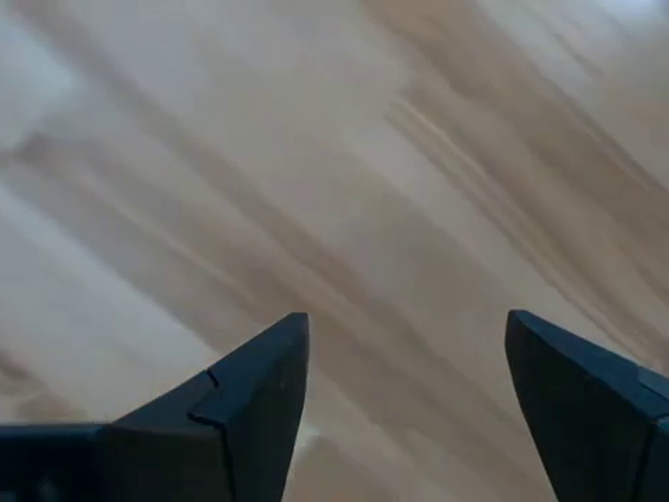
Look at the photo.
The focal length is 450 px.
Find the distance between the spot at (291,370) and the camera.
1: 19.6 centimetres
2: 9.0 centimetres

2

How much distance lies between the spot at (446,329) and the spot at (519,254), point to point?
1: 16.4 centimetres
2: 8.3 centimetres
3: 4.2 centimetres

3

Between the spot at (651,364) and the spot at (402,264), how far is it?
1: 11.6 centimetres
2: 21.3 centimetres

1

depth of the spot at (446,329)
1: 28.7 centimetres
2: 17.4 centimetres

2

